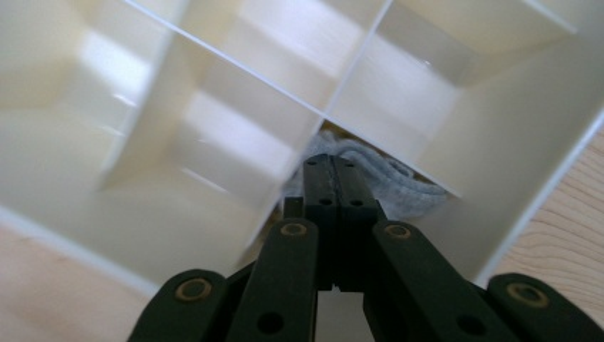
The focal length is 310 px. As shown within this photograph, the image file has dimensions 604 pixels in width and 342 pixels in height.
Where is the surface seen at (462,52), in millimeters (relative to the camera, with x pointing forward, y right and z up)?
(147, 77, 57)

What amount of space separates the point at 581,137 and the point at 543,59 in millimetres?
45

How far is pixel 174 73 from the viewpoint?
125 mm

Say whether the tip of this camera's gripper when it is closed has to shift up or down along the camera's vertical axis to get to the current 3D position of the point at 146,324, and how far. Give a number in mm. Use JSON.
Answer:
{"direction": "down", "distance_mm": 18}

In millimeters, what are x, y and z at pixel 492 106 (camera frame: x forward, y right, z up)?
(122, 75, 26)

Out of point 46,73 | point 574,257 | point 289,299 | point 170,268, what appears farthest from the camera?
point 574,257

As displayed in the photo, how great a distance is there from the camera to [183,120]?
15.5 cm

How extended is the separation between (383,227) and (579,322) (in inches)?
1.40

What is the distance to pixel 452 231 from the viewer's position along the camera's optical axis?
0.108 m

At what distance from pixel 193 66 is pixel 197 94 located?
2.0cm

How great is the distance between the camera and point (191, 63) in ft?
0.436

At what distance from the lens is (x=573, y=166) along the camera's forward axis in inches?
6.24

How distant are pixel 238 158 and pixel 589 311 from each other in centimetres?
21.2

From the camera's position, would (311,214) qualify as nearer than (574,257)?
Yes

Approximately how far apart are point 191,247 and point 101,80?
10.1 centimetres

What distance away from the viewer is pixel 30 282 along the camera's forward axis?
0.176 metres

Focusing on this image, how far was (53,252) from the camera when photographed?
17.2 centimetres

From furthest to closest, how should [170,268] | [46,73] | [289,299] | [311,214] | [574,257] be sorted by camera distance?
[574,257], [46,73], [170,268], [311,214], [289,299]

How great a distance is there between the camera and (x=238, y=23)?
0.481 feet

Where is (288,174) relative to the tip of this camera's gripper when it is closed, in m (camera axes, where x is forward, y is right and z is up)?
(0.048, -0.016, 0.005)

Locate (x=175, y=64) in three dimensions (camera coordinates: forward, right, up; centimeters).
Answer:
(12.2, -5.0, 4.2)

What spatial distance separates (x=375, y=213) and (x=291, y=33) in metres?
0.106

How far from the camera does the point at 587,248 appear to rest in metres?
0.167

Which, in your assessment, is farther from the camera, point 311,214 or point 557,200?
point 557,200

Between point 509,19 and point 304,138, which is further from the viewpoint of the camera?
point 304,138

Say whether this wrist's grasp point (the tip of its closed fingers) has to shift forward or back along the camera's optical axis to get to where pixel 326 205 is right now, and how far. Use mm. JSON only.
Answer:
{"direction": "back", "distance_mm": 34}

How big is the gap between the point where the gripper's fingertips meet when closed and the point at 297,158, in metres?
0.049
